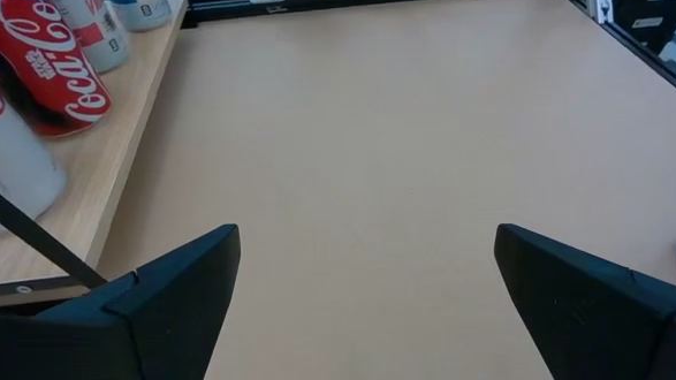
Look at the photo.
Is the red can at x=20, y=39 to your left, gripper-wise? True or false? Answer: True.
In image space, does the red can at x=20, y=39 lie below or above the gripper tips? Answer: Above.
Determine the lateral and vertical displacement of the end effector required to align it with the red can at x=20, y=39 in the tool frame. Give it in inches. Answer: 8.3 inches to the left and 2.2 inches up.
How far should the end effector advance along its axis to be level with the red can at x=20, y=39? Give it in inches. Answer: 6.0 inches.
